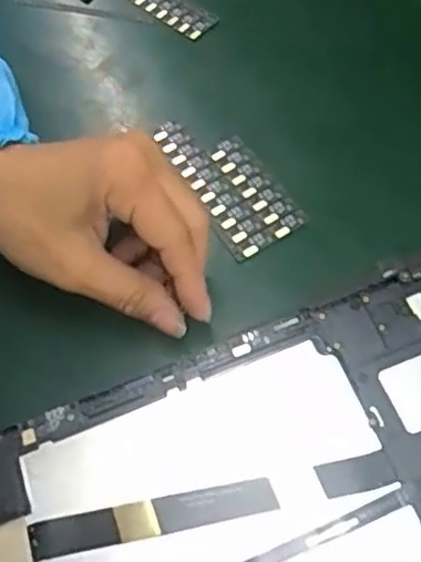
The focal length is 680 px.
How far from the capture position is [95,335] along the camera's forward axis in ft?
1.210

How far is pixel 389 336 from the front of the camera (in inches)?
11.66

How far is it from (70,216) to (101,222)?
14 millimetres

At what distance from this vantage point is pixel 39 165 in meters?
0.285

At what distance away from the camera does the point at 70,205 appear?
0.916ft

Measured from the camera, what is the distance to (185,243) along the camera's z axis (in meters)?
0.291

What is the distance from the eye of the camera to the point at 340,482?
0.275 m

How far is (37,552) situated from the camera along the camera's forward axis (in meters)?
0.271

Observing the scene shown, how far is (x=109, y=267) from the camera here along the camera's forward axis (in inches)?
11.65

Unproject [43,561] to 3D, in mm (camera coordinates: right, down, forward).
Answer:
(-63, 105, 271)

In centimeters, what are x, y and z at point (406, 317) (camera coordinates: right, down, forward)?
(8.5, 1.5, 29.9)

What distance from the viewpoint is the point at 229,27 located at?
107.9 centimetres

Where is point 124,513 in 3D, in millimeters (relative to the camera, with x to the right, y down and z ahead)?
(-33, 89, 275)

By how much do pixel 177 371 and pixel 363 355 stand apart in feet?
0.261
